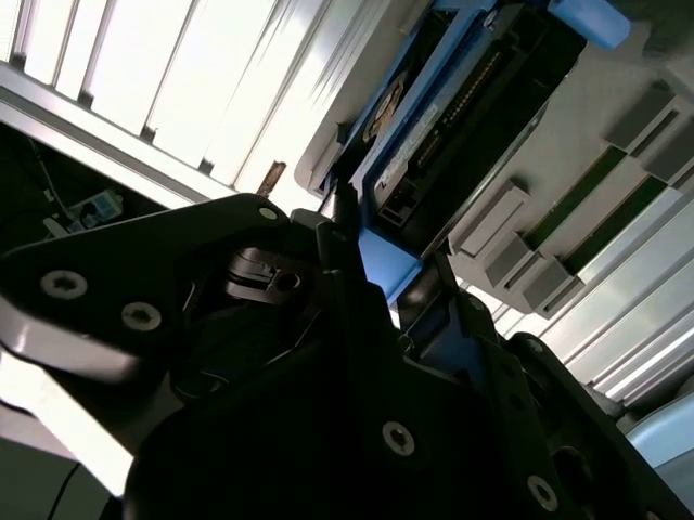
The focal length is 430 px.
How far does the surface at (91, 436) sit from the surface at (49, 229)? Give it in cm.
about 141.5 cm
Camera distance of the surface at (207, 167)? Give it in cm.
about 27.9 cm
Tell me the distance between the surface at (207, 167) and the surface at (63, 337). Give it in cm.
about 23.5 cm
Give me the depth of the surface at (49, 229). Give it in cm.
about 121.6 cm
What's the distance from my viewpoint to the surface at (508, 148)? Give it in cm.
about 11.6 cm
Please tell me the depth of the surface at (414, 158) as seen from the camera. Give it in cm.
about 12.1 cm
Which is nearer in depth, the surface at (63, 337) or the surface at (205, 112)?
the surface at (63, 337)
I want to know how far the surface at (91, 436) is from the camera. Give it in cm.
about 6.1 cm
